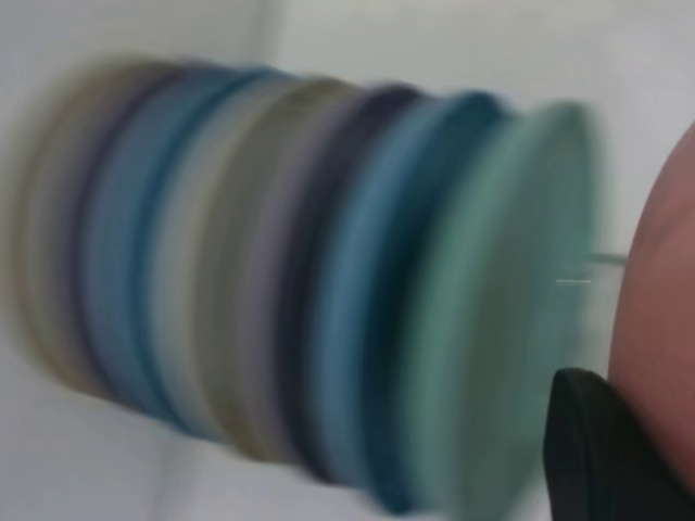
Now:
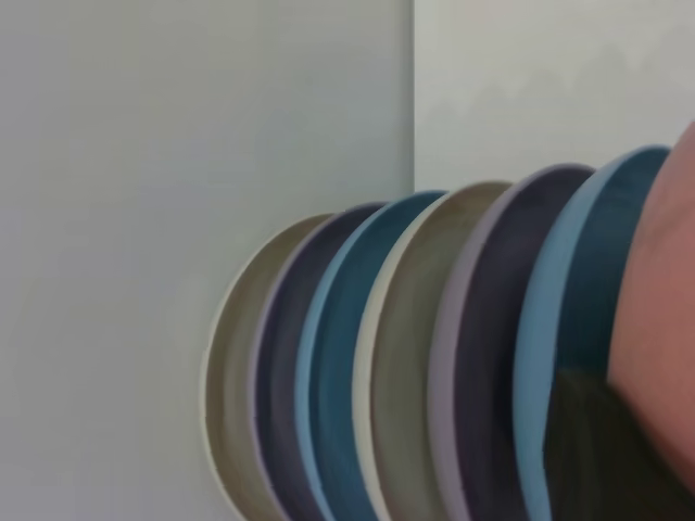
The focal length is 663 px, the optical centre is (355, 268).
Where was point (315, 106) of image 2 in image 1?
out of view
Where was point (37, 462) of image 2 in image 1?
out of view
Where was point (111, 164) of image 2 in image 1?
out of view
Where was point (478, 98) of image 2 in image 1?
[365, 17]
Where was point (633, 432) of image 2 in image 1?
on the gripper
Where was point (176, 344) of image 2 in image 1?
out of view
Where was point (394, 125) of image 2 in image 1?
[278, 15]
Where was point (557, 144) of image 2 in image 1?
[424, 85]
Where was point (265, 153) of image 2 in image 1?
out of view
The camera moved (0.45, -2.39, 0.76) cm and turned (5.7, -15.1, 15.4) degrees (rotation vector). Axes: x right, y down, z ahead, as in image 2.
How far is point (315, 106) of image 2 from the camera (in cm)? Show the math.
Match in image 1: out of view, so can't triangulate
Depth ≈ 44.2 cm
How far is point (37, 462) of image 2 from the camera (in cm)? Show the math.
Match in image 1: out of view, so can't triangulate
Depth ≈ 31.8 cm
